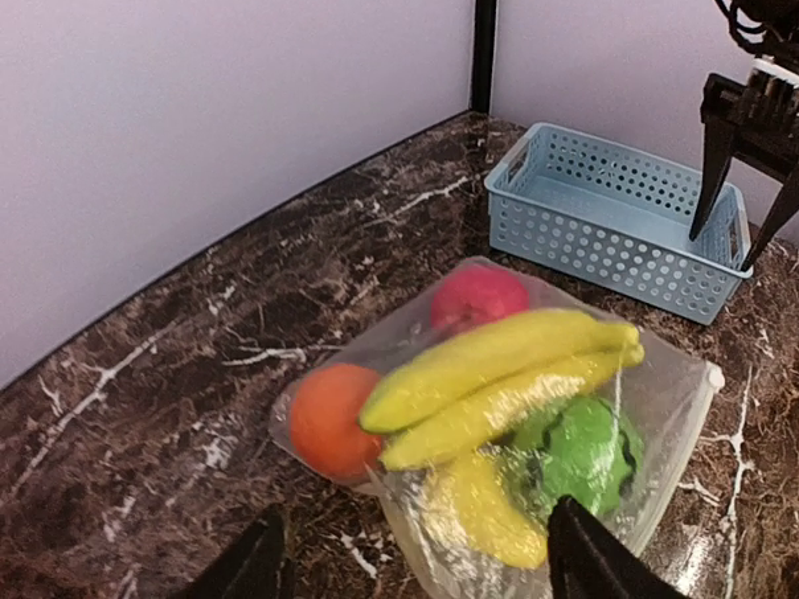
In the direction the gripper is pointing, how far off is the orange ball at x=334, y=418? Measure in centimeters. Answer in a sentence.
The axial distance from the jaws to the orange ball at x=334, y=418 is 13.3 centimeters.

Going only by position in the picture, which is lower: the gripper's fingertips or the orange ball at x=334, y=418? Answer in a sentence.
The gripper's fingertips are lower in the picture.

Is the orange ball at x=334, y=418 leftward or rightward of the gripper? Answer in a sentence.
To line up with the orange ball at x=334, y=418, the gripper must shift left.

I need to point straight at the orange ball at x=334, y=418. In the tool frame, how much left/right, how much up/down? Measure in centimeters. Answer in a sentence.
Aligning the claw with the orange ball at x=334, y=418 in the tool frame takes 4.8 centimeters to the left and 8.3 centimeters down.

